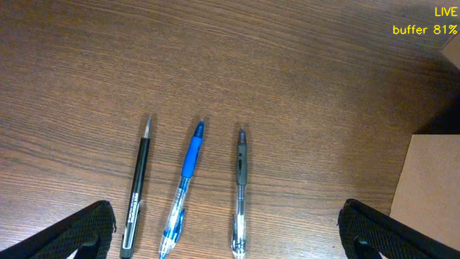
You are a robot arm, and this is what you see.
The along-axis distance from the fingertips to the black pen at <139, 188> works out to 4 inches.
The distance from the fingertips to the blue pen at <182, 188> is 6 inches.
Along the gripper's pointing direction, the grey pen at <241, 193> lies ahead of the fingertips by 4 inches.
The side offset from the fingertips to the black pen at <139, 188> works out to 3 inches left.
